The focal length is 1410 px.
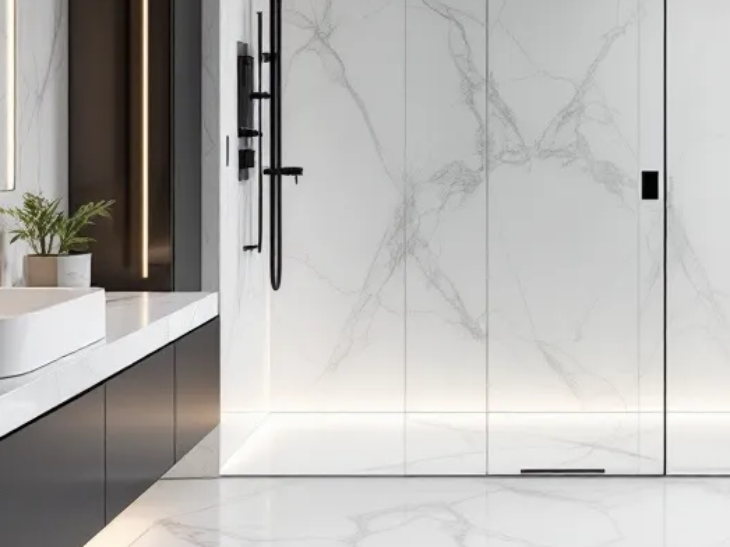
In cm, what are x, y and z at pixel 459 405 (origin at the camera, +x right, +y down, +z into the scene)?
(32, 44, 481)

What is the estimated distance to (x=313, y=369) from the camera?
526cm

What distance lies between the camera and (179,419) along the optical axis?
379cm

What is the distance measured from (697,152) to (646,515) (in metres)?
1.24

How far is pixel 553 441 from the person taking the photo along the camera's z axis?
15.6 ft

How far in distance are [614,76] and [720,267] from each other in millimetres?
919

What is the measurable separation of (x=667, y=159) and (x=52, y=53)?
6.42 ft

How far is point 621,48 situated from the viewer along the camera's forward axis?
179 inches

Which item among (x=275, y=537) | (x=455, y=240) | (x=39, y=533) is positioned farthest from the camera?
(x=455, y=240)

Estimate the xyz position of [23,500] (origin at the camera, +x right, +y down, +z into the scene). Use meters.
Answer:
(-0.60, 0.40, 2.64)

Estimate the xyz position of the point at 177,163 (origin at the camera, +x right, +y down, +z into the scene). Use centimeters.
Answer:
(-58, -34, 445)

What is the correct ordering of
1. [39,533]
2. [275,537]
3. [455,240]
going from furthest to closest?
[455,240]
[275,537]
[39,533]

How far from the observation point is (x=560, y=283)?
15.1ft

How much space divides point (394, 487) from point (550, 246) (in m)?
0.92

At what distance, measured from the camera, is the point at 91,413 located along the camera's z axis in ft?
9.88

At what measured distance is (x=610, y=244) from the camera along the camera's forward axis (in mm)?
4591

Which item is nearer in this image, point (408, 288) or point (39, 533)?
point (39, 533)

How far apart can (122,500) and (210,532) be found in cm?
86

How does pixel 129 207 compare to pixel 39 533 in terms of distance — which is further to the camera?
pixel 129 207

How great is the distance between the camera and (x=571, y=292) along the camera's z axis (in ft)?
15.1

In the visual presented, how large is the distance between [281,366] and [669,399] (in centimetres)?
142

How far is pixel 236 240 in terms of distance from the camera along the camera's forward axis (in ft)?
15.8
